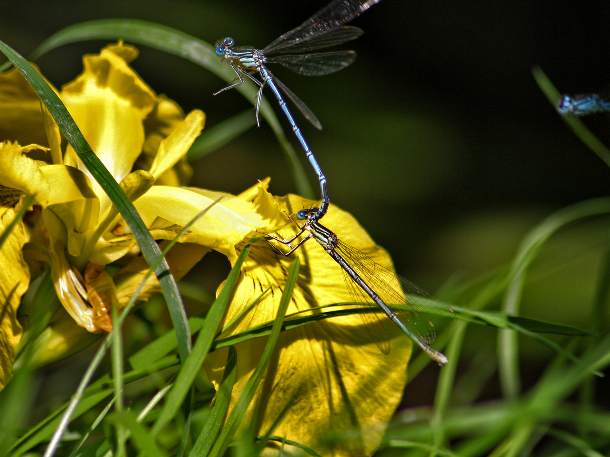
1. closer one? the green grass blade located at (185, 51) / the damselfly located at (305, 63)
the green grass blade
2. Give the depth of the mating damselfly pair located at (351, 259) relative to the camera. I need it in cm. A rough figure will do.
11cm
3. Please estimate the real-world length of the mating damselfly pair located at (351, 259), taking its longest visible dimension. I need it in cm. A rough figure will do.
6cm
